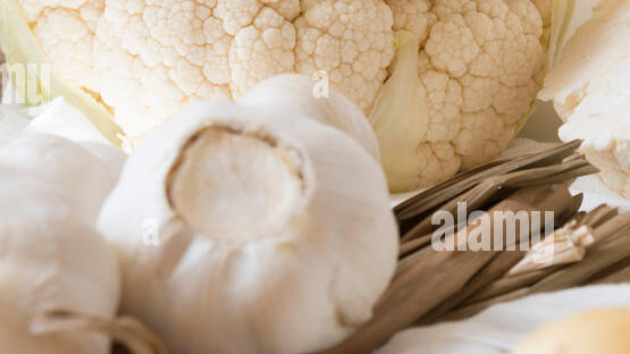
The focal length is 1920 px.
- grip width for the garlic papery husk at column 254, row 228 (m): 0.056
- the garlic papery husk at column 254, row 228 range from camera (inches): 15.3
